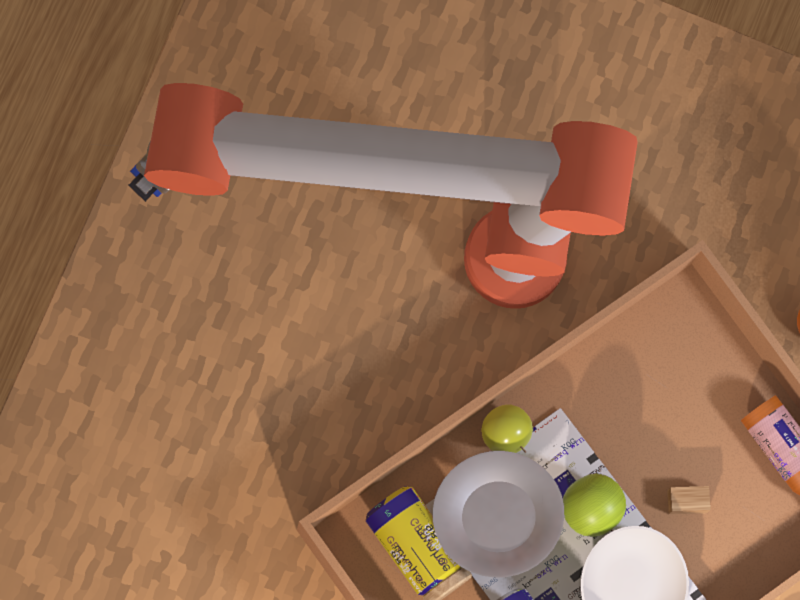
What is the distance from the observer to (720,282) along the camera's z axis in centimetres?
394.6

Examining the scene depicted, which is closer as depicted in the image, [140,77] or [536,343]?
[536,343]

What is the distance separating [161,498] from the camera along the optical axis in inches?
153.58

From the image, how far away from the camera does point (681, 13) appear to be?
13.378 feet

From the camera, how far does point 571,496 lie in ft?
12.662

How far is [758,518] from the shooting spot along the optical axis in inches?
155.31

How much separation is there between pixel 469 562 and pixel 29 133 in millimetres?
1128

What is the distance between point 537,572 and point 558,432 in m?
0.174

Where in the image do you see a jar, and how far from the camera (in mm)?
(415, 544), 3839 mm

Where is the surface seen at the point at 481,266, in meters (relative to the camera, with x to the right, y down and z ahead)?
(0.099, -0.041, 3.954)

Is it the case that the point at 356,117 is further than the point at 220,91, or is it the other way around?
the point at 356,117

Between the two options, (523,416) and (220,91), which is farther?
(523,416)

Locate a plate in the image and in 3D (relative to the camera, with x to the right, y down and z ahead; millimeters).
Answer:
(498, 514), at (117, 255, 3866)

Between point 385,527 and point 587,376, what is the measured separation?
0.325 metres

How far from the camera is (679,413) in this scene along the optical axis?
3.965m

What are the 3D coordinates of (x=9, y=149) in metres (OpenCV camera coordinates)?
(-0.554, -0.214, 4.606)

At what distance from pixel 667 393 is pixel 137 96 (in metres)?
1.049

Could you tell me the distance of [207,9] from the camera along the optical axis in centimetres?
403.5

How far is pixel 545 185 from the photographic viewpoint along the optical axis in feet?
11.646
